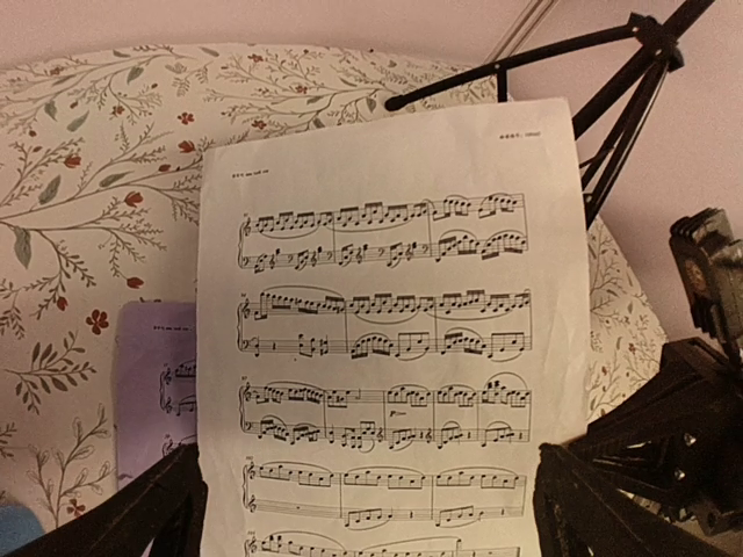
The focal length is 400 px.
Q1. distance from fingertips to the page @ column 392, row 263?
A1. 10.7 centimeters

